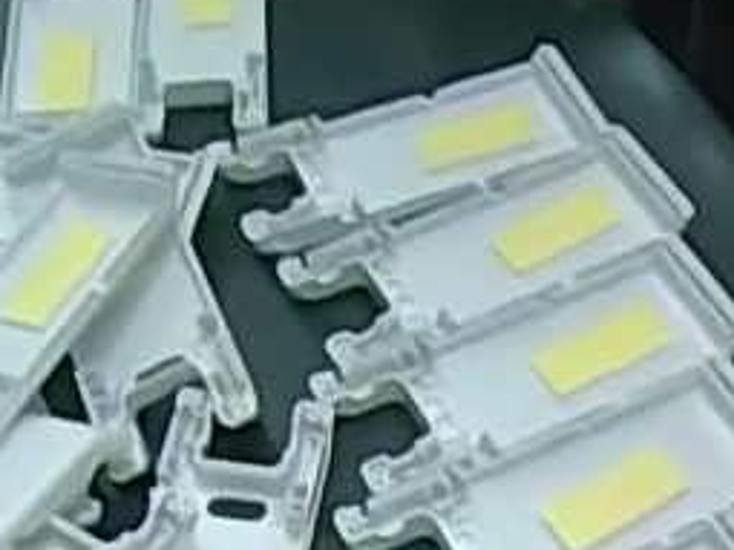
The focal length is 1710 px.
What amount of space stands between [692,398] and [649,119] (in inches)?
3.45

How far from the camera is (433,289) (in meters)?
0.444

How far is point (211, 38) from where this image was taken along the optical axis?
0.516m

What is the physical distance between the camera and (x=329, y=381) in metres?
0.419

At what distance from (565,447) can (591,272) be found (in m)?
0.055

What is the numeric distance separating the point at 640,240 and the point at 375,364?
0.082 metres

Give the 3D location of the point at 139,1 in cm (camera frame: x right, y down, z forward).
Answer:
(-7.0, -8.4, 53.0)

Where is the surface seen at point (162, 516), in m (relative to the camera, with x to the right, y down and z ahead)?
(-0.046, 0.054, 0.382)

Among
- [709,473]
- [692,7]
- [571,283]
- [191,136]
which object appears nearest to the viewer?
[709,473]

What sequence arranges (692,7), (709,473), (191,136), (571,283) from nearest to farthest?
(709,473) → (571,283) → (191,136) → (692,7)

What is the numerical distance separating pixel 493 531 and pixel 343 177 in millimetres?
118

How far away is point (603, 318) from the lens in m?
0.444

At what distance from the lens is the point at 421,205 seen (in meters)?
0.466

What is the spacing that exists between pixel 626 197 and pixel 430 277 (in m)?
0.059

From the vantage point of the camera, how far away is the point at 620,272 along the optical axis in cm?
45.0

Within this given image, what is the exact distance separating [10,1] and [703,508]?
0.270m

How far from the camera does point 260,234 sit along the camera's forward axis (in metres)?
0.455

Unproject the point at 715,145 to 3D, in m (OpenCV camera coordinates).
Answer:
(0.093, -0.035, 0.458)

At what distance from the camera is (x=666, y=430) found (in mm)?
415

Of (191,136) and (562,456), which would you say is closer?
(562,456)

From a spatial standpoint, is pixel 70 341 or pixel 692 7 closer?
pixel 70 341

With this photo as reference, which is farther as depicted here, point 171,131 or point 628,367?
point 171,131

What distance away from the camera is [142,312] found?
0.435 metres
